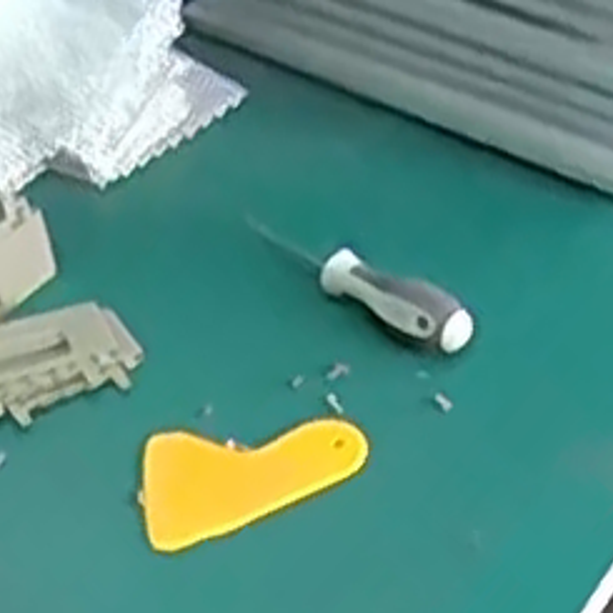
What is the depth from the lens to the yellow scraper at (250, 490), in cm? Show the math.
Edge pixels: (139, 484), (364, 465)
True span across the line of sight ≈ 10.2 cm
Span in the image = sqrt((364 - 139)^2 + (484 - 465)^2) = 226 px
Focal length ≈ 1520 px
Distance = focal length * true span / span in the image = 1520 * 10.2 / 226 = 68.6 cm
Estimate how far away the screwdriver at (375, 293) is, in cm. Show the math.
Edge pixels: (249, 226), (475, 323)
True span across the line of sight ≈ 12.3 cm
Span in the image = sqrt((475 - 249)^2 + (323 - 226)^2) = 246 px
Distance = focal length * true span / span in the image = 1520 * 12.3 / 246 = 76.0 cm
